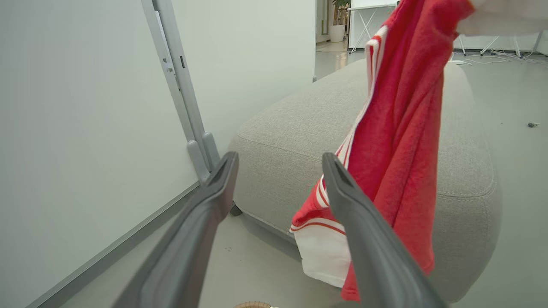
distance from camera to the spot at pixel column 445, row 154 (centimeters)	32.9
closer: the spot at pixel column 125, row 27 or the spot at pixel column 332, row 15	spot at pixel column 125, row 27
the spot at pixel column 445, row 154 / the spot at pixel column 252, row 142 distance (centimeters)	35.5
sensor-to-spot at pixel column 60, row 179 distance (centimeters)	43.7
